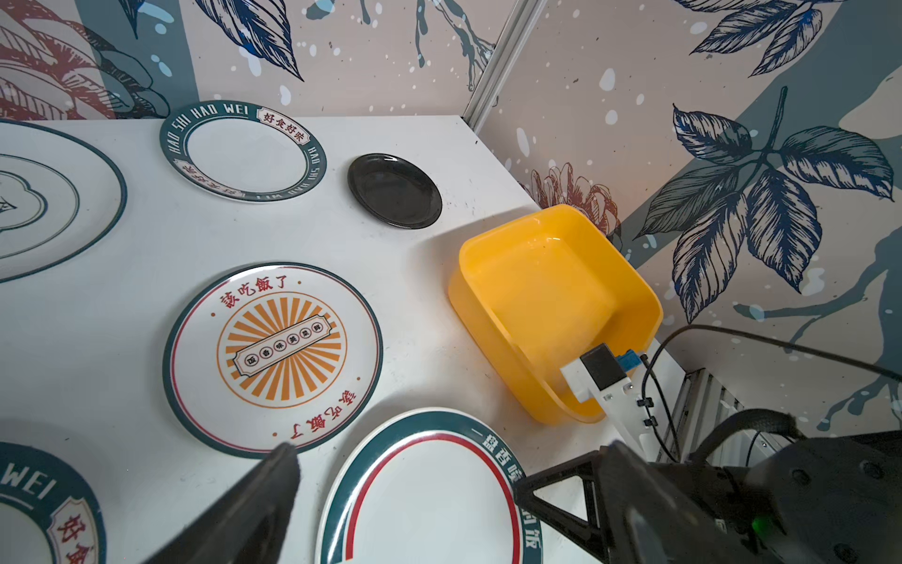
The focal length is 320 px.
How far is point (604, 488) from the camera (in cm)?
9.3
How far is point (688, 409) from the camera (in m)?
0.546
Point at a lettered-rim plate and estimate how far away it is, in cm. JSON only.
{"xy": [183, 122], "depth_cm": 39.0}
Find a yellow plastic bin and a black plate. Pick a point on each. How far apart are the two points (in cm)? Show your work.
Yellow plastic bin: pixel (546, 292), depth ≈ 53.6 cm
Black plate: pixel (392, 189), depth ≈ 50.7 cm
Gap in the image plane ≈ 29.8 cm
Depth gap = 53.6 − 50.7 = 2.9 cm
Distance = √(gap in the image plane² + depth gap²) = √(29.8² + 2.9²) = 29.9 cm
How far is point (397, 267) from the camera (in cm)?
43.1
